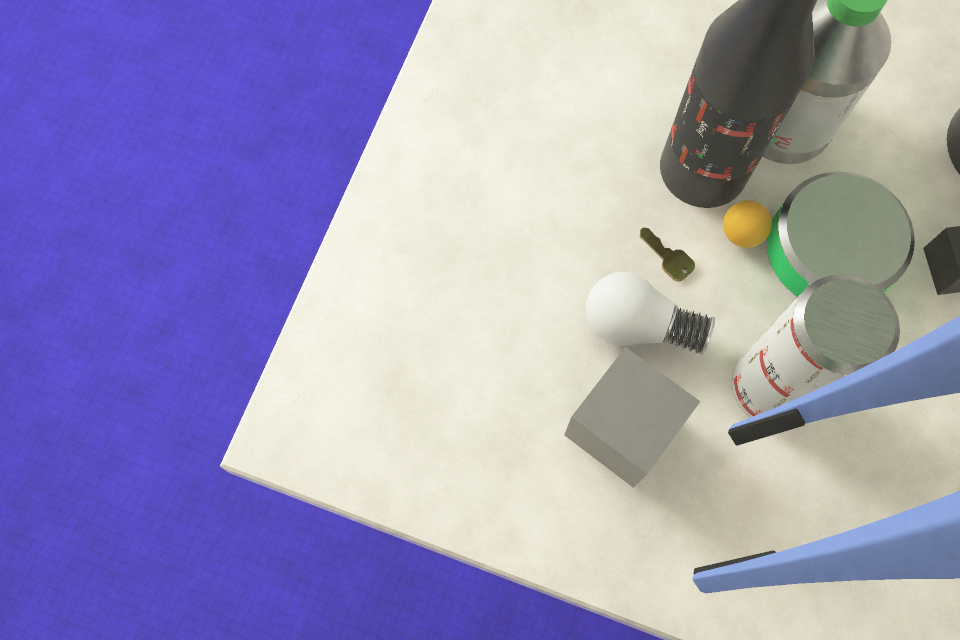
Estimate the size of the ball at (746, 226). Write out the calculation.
Actual span ≈ 2.9 cm
Endpoints: (737, 245), (758, 203)
Span in pixels = √((758 − 737)² + (245 − 203)²) = 47 px
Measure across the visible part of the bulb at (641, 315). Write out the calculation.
Actual span ≈ 7.8 cm
Endpoints: (588, 297), (710, 338)
Span in pixels = √((710 − 588)² + (338 − 297)²) = 129 px
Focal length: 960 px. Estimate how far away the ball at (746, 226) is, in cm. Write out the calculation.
Depth = focal length × actual span ÷ span in pixels = 960 × 2.9 ÷ 47 = 59.2 cm
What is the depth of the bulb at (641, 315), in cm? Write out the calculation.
Depth = focal length × actual span ÷ span in pixels = 960 × 7.8 ÷ 129 = 58.0 cm
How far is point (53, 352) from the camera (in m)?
1.506
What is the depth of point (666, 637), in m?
0.563
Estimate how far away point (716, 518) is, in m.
0.582
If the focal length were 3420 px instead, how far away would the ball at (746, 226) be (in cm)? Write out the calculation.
Depth = focal length × actual span ÷ span in pixels = 3420 × 2.9 ÷ 47 = 211.0 cm
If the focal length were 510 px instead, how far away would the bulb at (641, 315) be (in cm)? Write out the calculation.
Depth = focal length × actual span ÷ span in pixels = 510 × 7.8 ÷ 129 = 30.8 cm
